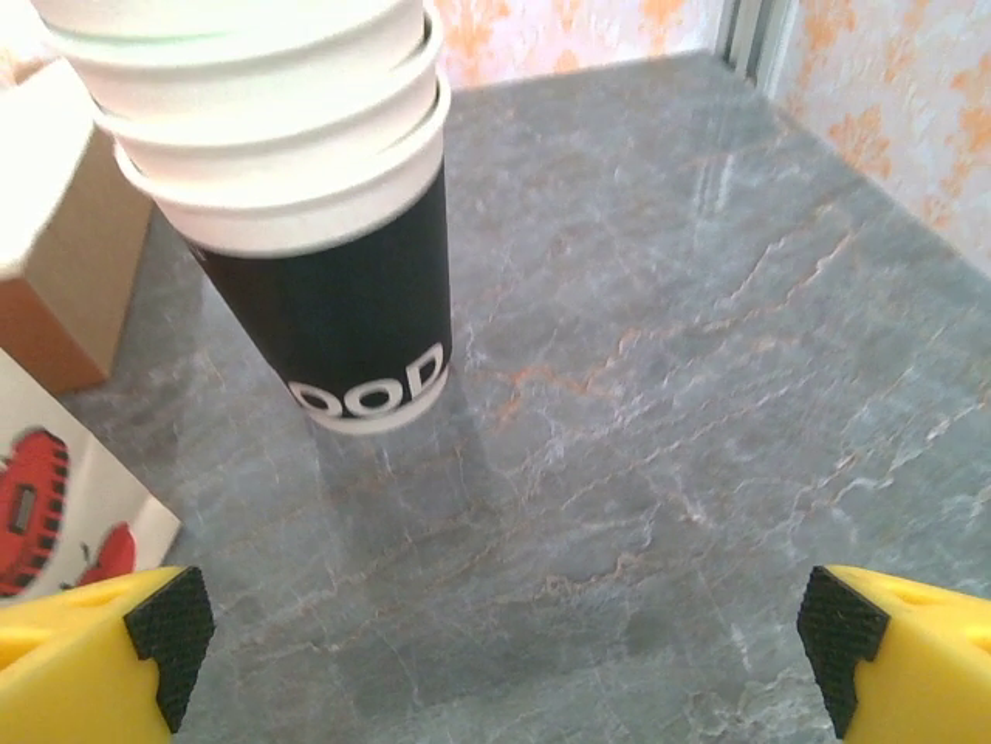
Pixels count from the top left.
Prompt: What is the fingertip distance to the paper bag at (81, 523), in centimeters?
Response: 12.9 centimeters

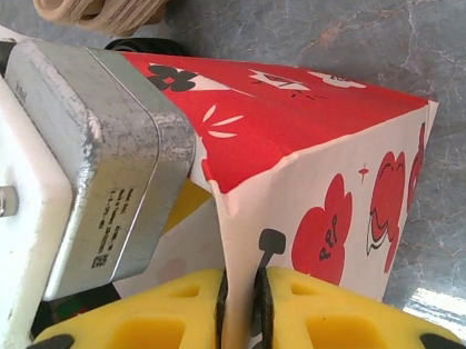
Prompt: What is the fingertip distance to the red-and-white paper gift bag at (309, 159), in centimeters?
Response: 3.2 centimeters

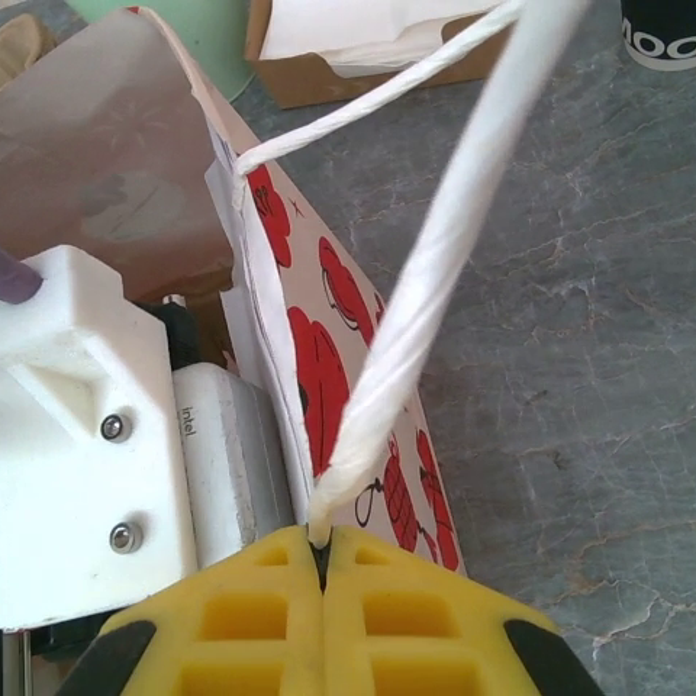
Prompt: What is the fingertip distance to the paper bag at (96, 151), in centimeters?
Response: 14.4 centimeters

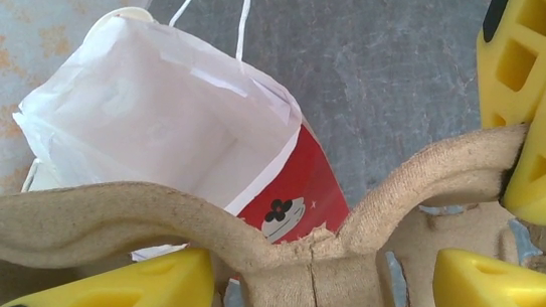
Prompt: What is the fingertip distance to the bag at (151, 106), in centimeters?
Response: 35.3 centimeters

